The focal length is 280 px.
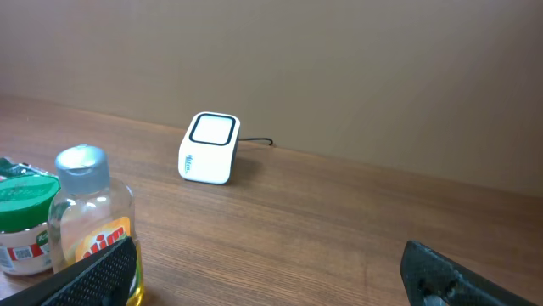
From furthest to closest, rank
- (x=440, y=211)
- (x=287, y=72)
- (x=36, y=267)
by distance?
(x=287, y=72)
(x=440, y=211)
(x=36, y=267)

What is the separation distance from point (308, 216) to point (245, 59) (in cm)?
34.9

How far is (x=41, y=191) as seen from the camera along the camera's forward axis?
0.272 meters

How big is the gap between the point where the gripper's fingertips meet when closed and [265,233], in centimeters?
29.4

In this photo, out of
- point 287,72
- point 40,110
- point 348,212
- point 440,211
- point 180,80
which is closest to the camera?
point 348,212

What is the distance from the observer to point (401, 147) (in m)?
0.587

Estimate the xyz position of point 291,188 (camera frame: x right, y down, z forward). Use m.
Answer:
(0.040, 0.064, 0.491)

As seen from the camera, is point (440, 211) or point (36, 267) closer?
point (36, 267)

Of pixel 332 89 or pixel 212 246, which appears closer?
pixel 212 246

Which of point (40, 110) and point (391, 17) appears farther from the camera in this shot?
point (40, 110)

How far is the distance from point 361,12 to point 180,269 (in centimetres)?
50.8

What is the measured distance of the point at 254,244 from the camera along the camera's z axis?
1.173ft

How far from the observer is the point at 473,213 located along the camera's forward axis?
19.03 inches

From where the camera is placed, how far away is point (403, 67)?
0.523m

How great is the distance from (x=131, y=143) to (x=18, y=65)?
434mm

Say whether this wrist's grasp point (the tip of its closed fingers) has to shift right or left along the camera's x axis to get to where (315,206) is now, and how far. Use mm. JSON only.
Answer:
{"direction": "right", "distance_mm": 76}

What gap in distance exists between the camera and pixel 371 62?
1.741 ft

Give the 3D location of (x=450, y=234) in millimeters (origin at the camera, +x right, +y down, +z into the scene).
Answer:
(284, 128, 425)

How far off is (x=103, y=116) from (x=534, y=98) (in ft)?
3.018

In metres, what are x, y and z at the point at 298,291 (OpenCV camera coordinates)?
(0.032, 0.153, 0.300)

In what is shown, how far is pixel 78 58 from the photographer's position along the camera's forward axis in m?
0.661

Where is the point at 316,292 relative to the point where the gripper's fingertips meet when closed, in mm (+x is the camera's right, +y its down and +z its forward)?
(53, 120, 207)

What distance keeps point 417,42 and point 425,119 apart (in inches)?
5.97

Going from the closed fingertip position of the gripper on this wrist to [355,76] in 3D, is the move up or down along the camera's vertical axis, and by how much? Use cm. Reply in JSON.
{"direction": "up", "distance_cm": 18.6}

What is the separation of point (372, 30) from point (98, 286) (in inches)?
22.05

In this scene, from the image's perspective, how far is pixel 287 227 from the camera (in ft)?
1.294

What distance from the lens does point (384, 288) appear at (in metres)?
0.317
